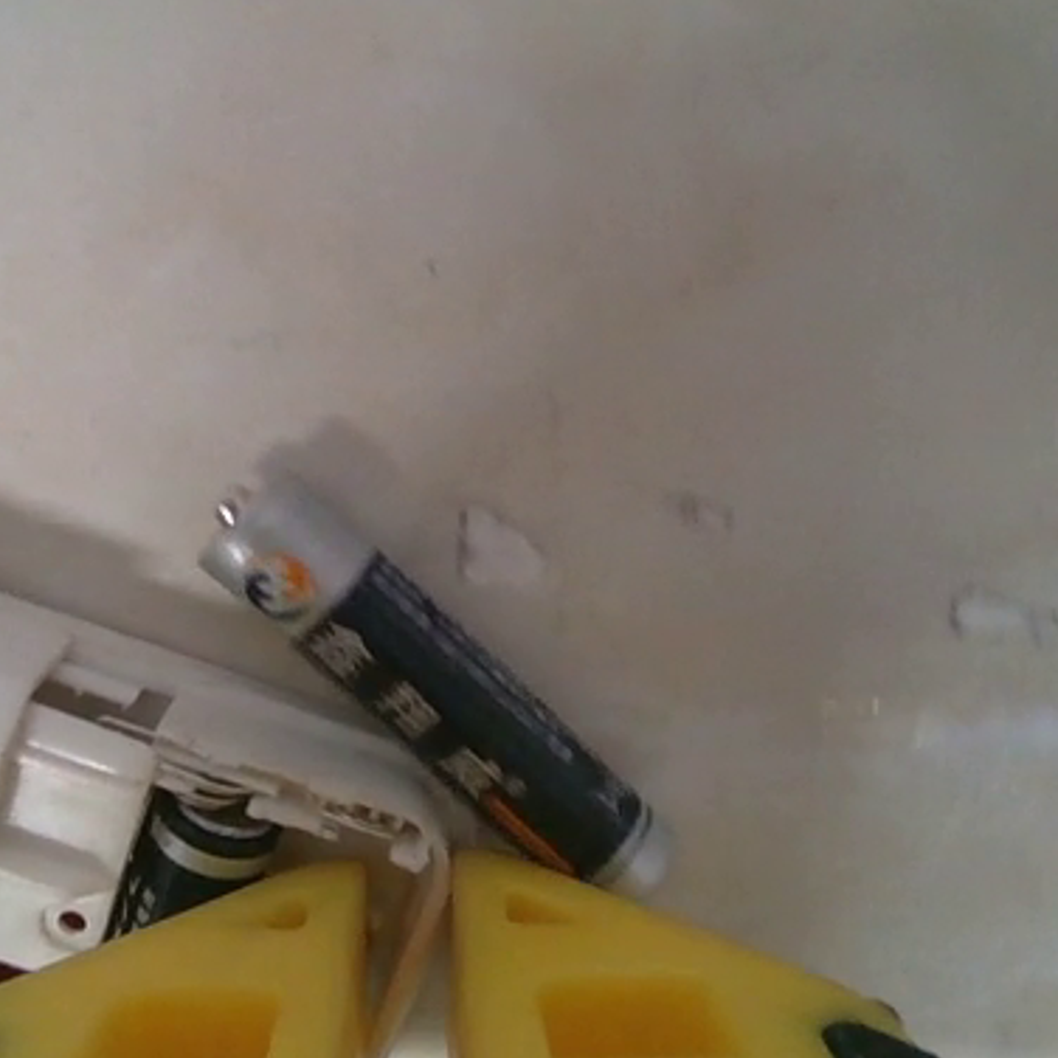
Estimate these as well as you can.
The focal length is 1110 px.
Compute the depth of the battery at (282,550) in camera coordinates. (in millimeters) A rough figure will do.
84 millimeters

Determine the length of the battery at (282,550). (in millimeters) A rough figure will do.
47 millimeters

